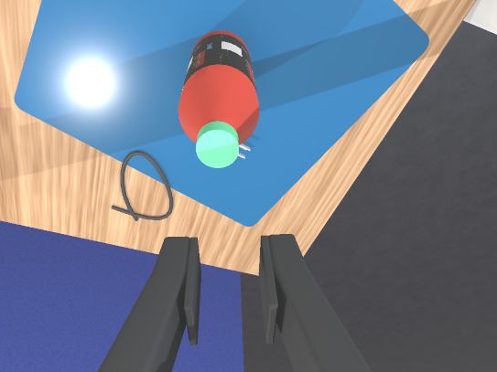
the bottle ahead of fingertips along the gripper's pointing direction: 16.4 centimetres.
L/R of the spot at pixel (256, 167) w.r.t. gripper: Right.
fingertip distance (the spot at pixel (310, 148)): 36.4 centimetres.
